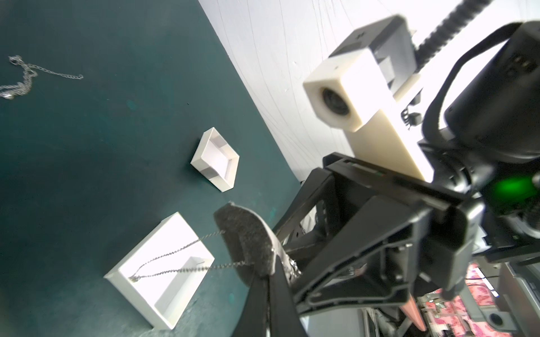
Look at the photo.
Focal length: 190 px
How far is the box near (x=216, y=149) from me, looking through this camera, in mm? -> 351
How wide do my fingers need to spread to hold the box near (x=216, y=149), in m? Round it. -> 0.08
